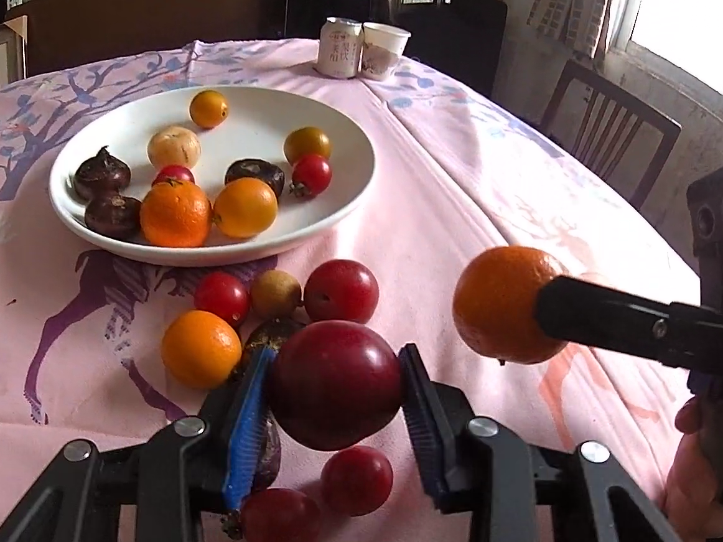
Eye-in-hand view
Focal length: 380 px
Query: Suppose someone insists the pale drink can at <340, 46> is not farther from the camera than the brownish round fruit at <275, 294>. Are they right or wrong?
Result: Wrong
Query: To drag a cursor across this photo from the white paper cup at <384, 49> to the brownish round fruit at <275, 294>, which way would you move the mouse, right or left?
Result: Left
Query: If the camera fired its flash, would the brownish round fruit at <275, 294> catch less of that light than the pale drink can at <340, 46>?
Result: No
